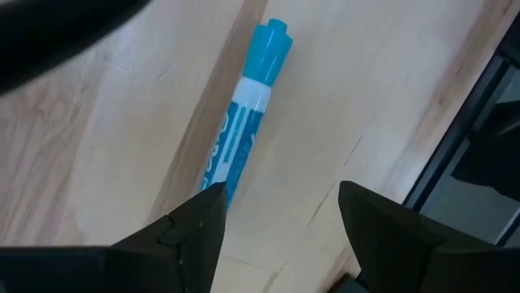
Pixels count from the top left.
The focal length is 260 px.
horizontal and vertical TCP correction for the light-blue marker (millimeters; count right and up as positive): -19, 24
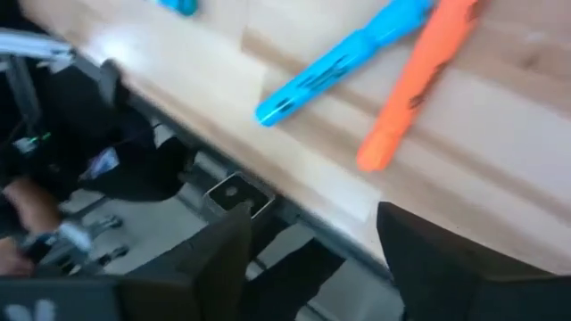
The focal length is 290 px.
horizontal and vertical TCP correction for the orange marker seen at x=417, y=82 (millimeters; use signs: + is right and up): 53, 43
